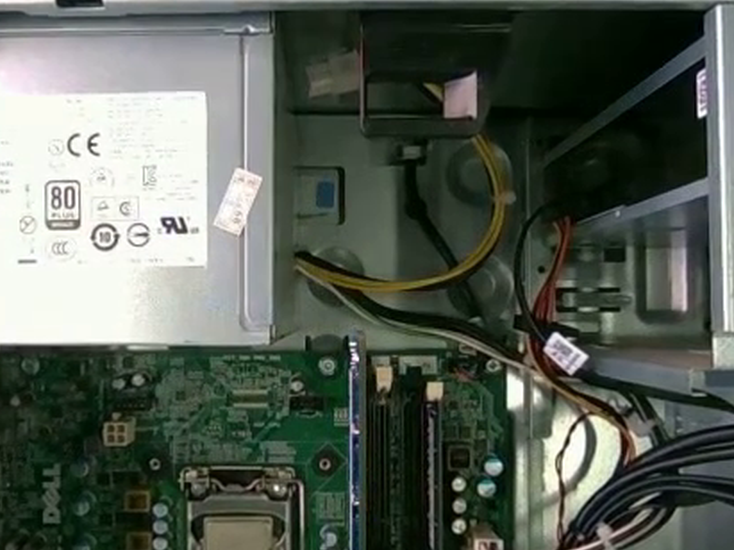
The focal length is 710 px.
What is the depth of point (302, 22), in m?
0.178
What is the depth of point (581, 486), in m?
0.321
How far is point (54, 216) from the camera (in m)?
0.172
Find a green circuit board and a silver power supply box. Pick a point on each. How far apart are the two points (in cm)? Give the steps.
Green circuit board: pixel (163, 491), depth ≈ 31.0 cm
Silver power supply box: pixel (40, 181), depth ≈ 17.2 cm
Offset in the image plane ≈ 11.2 cm
Depth offset = 31.0 - 17.2 = 13.8 cm
Straight-line distance = √(offset in the image plane² + depth offset²) = √(11.2² + 13.8²) = 17.8 cm
